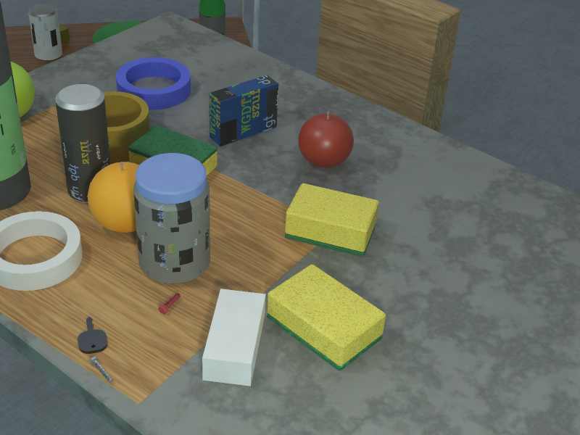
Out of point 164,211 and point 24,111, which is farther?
point 24,111

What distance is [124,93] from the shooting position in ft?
3.772

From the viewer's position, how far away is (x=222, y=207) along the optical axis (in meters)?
1.052

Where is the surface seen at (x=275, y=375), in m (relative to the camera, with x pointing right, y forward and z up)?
(-0.014, 0.854, -0.152)

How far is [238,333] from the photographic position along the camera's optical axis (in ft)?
2.796

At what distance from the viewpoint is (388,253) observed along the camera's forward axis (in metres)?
1.003

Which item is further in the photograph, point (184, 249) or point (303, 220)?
point (303, 220)

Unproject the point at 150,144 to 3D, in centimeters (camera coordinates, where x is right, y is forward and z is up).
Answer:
(-17.1, 109.4, 9.0)

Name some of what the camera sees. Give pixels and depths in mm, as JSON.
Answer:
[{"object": "sponge", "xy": [325, 316], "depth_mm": 870}, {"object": "jar", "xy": [172, 217], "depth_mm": 883}]

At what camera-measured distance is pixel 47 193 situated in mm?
1056

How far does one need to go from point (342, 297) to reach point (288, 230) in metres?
0.142

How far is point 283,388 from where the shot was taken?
2.763 feet

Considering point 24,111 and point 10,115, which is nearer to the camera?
point 10,115

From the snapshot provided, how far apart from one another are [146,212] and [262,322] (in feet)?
0.525

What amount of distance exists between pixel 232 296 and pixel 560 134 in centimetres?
178.9

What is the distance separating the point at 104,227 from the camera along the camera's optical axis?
3.325 feet

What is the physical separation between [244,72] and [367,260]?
43.4 centimetres

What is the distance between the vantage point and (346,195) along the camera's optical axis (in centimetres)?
101.9
